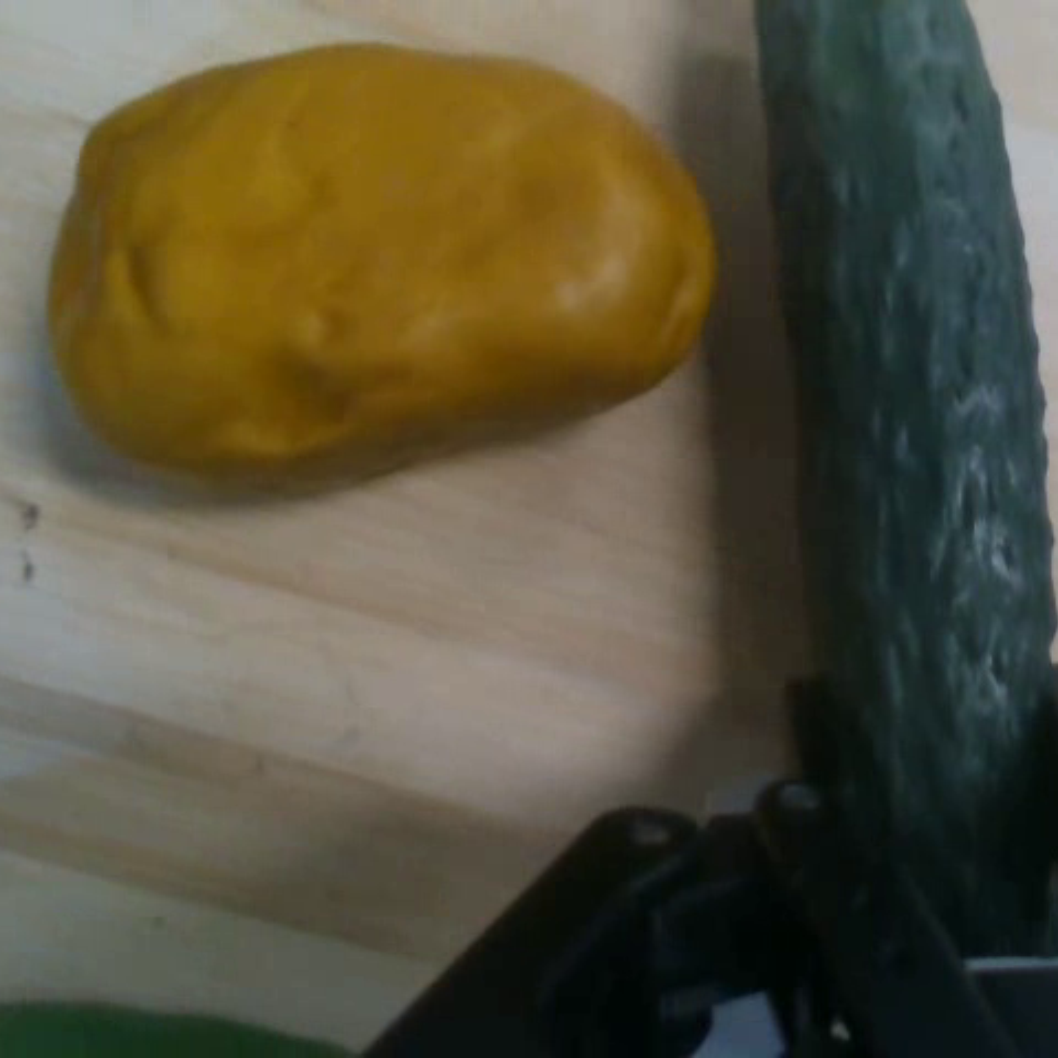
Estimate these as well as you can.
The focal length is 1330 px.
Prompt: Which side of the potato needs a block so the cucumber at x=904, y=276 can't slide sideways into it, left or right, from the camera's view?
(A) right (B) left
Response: A

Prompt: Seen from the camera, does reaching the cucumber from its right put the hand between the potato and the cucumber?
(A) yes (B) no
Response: B

